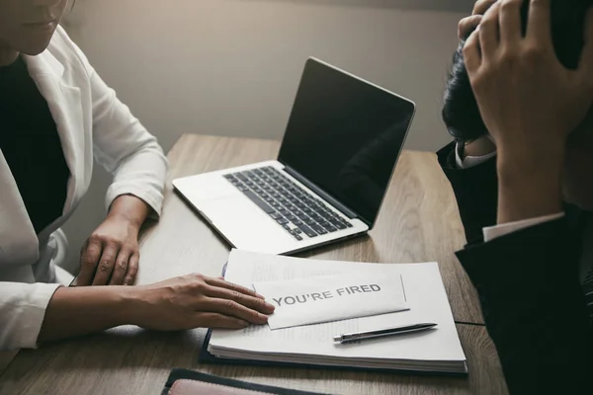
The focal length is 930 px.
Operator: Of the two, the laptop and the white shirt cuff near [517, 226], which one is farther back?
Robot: the laptop
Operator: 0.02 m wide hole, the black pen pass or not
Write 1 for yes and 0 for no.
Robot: 1
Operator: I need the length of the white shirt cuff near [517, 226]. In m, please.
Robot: 0.09 m
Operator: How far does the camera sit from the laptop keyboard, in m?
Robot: 1.47 m
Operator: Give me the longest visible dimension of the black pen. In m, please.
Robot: 0.12 m
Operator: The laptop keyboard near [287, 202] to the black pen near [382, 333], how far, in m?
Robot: 0.38 m
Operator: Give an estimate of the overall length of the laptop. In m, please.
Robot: 0.36 m
